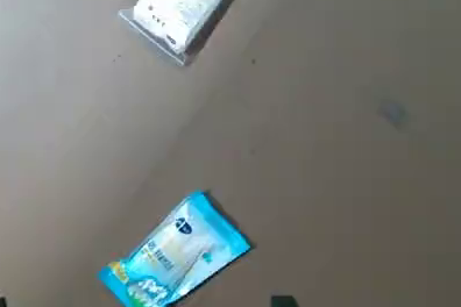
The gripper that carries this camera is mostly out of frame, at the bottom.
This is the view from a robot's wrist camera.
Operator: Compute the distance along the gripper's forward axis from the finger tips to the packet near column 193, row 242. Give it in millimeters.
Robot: Approx. 380mm.
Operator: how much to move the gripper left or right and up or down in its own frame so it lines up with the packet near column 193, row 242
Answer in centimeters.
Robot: Right 3.8cm, then down 11.1cm.
